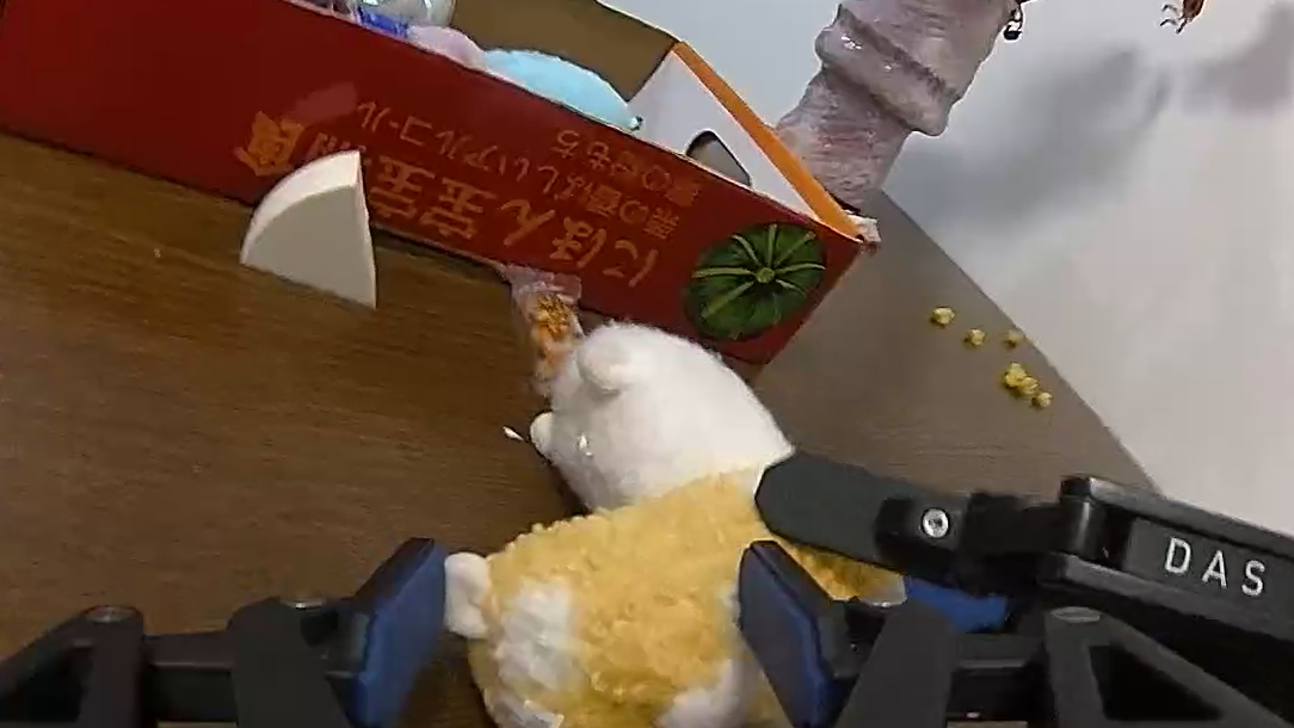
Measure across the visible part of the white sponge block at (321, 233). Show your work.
True size ≈ 4.2 cm
Endpoints: (304, 286), (349, 152)
Apparent size = √((349 - 304)² + (286 - 152)²) = 141 px
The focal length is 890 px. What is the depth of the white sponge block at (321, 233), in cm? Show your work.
Depth = focal length · true size / apparent size = 890 · 4.2 / 141 = 26.5 cm
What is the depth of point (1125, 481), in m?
0.604
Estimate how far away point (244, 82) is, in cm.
24.2
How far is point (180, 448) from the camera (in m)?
0.184
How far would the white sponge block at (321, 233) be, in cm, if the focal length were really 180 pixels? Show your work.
Depth = focal length · true size / apparent size = 180 · 4.2 / 141 = 5.4 cm
